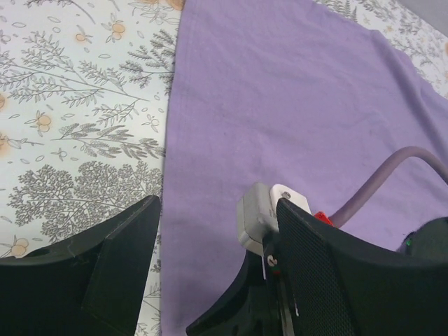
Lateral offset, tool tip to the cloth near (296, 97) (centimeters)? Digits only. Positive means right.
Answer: +11.1
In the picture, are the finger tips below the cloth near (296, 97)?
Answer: yes
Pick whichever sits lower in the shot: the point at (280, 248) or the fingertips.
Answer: the point at (280, 248)
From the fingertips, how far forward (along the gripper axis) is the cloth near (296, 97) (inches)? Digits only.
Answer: 9.8
